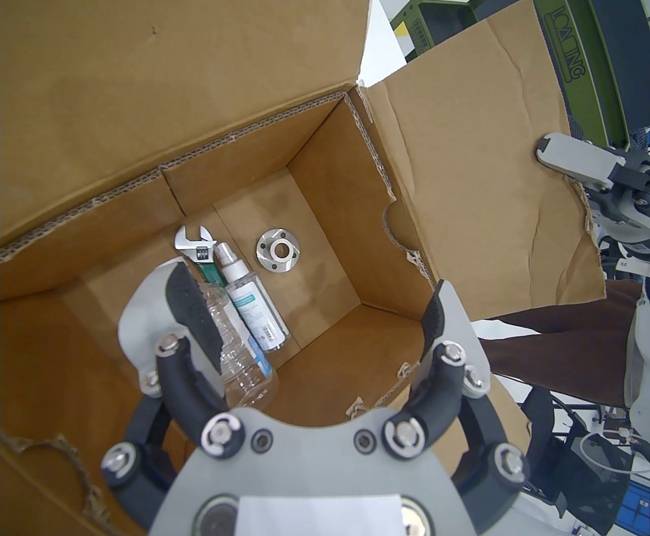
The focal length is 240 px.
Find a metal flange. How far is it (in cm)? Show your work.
Pixel: (277, 250)
Edge pixels: (277, 228), (277, 273)
Apparent size = 273 − 228 = 45 px
Physical size ≈ 5.5 cm
Depth = focal length × physical size ÷ apparent size = 240 × 5.5 ÷ 45 = 29.3 cm
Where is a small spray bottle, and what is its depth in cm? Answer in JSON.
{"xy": [251, 305], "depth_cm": 26.6}
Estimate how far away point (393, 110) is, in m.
0.179
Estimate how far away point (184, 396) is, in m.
0.068
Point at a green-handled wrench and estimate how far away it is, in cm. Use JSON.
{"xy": [195, 246], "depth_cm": 26.1}
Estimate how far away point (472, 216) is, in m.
0.195
